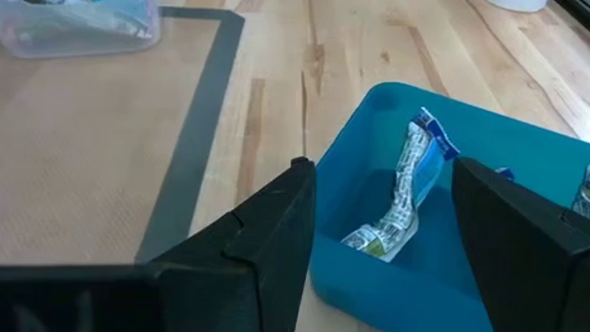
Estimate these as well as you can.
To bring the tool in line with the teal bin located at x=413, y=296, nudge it right.
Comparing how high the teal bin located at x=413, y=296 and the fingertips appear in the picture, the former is lower.
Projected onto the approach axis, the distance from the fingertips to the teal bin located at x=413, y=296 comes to 0.040 metres.
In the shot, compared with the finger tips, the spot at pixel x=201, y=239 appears lower.
